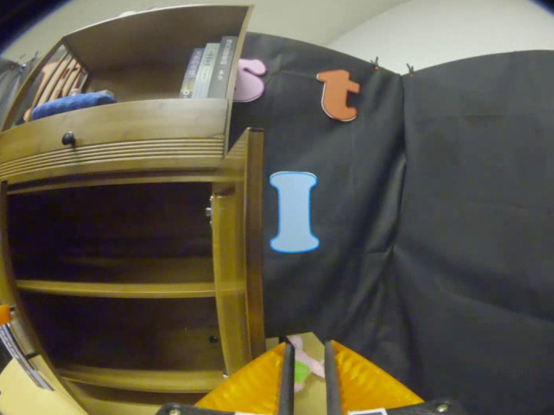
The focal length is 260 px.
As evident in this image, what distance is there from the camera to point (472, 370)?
0.46 meters

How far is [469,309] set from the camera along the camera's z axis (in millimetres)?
569

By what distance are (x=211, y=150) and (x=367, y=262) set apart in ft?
2.68

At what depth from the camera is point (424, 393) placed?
1.978 feet

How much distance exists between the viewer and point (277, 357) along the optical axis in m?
0.11

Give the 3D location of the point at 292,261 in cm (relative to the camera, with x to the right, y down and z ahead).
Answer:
(5.3, 21.1, 84.8)

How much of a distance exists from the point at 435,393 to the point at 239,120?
1.35 metres

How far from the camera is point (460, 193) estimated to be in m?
0.70

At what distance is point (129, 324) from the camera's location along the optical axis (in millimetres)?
639

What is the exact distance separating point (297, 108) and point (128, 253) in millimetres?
789

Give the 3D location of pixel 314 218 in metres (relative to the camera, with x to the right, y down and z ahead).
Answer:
(0.130, 0.045, 0.879)

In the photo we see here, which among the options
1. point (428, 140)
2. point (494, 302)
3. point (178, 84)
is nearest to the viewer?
point (494, 302)

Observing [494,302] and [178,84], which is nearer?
[494,302]

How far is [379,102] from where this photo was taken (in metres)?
1.00

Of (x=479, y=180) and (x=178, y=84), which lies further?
(x=178, y=84)

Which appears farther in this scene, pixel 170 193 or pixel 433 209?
pixel 433 209

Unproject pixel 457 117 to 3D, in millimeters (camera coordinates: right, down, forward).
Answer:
(663, -422, 730)

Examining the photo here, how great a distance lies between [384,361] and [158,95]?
5.031ft

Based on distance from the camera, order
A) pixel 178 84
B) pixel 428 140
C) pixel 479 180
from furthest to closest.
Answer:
pixel 428 140 > pixel 178 84 > pixel 479 180

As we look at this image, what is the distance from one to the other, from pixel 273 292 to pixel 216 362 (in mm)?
360

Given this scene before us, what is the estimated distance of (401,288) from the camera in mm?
875

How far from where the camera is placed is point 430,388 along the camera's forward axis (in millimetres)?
590

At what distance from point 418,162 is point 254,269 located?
3.249 feet
